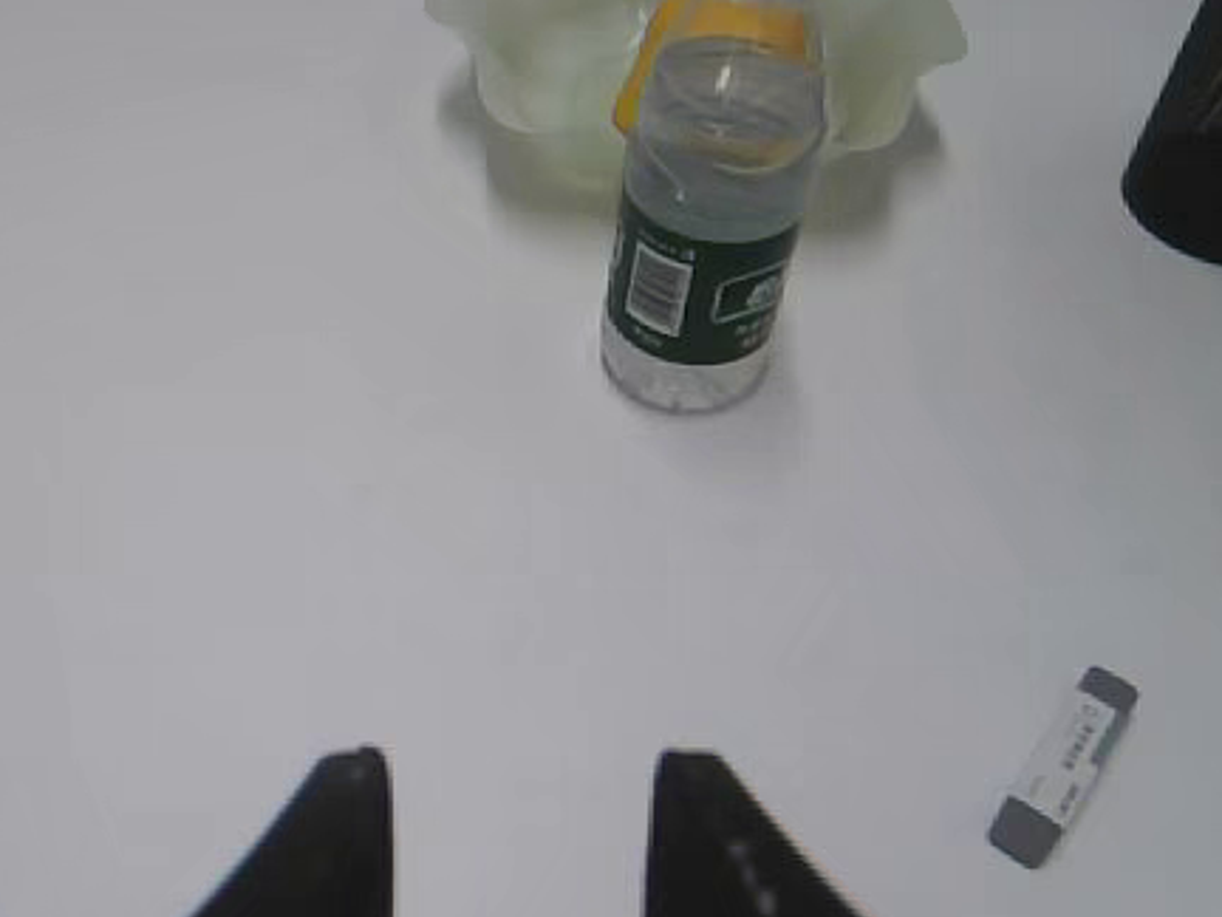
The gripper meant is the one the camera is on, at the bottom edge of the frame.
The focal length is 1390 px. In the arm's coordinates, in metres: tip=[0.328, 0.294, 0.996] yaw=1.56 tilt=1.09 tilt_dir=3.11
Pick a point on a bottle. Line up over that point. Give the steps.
Bottle: pixel (728, 83)
Going straight down, the gripper lands: below the picture
Gap right in the picture ≈ 0.069 m
Gap up in the picture ≈ 0.293 m
Picture right, in the arm's axes = (cos(yaw), sin(yaw)) = (cos(1.56), sin(1.56)) = (0.011, 1.000)
Picture up, in the arm's axes = (-sin(yaw), cos(yaw)) = (-1.000, 0.011)
Move = gap right * picture right + gap up * picture up = 0.069 * (0.011, 1.000) + 0.293 * (-1.000, 0.011) = (-0.292, 0.072) m
New position = tip + move = (0.328, 0.294) + (-0.292, 0.072) = (0.036, 0.366) m
Length of the move = sqrt((-0.292)^2 + 0.072^2) = 0.301 m
Lined up to begin with (within 0.02 m)? 0.301 >= 0.02, so no
